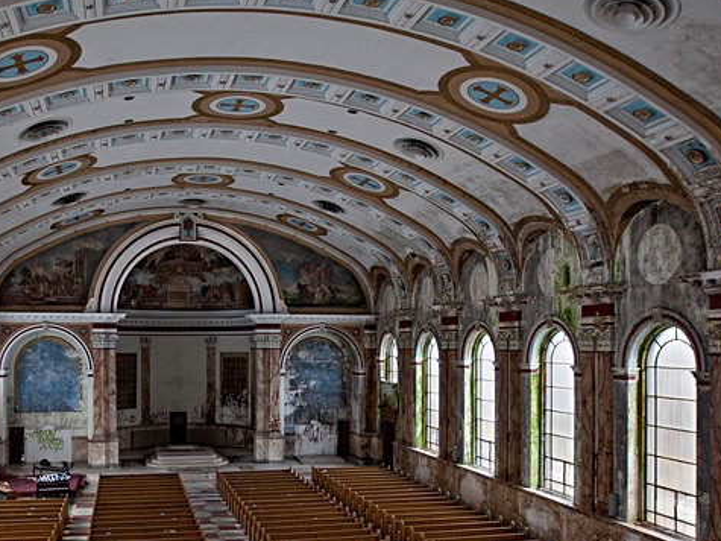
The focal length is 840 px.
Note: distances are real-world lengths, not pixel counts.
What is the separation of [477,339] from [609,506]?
26.4 feet

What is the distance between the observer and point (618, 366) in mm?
17879

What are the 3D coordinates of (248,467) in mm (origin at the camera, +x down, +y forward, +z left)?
(7646, 31990, 4379)

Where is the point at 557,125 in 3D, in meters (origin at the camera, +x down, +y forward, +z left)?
(-2.59, 16.13, -3.52)

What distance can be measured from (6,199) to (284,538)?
12029 millimetres

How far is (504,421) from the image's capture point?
72.4 ft

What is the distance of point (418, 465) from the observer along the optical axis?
1111 inches

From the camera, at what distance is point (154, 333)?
35.7 metres

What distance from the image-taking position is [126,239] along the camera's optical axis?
3148 centimetres

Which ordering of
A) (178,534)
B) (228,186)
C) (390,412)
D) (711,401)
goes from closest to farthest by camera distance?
(711,401)
(178,534)
(228,186)
(390,412)

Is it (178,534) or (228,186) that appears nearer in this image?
(178,534)

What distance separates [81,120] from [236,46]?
5.10 m

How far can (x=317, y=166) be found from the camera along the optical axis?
2321cm

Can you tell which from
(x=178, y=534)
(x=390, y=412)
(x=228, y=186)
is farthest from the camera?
(x=390, y=412)

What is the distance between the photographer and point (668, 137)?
47.6 ft

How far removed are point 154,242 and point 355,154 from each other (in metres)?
13.8

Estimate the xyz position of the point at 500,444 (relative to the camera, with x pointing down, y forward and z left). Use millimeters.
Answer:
(4561, 22238, -3585)

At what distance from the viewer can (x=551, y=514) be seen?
1979cm

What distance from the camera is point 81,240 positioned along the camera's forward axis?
31361mm

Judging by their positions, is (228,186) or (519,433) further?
(228,186)

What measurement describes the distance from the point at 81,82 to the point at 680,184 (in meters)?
10.5

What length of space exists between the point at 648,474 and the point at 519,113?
761 cm

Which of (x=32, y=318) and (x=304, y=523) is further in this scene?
(x=32, y=318)
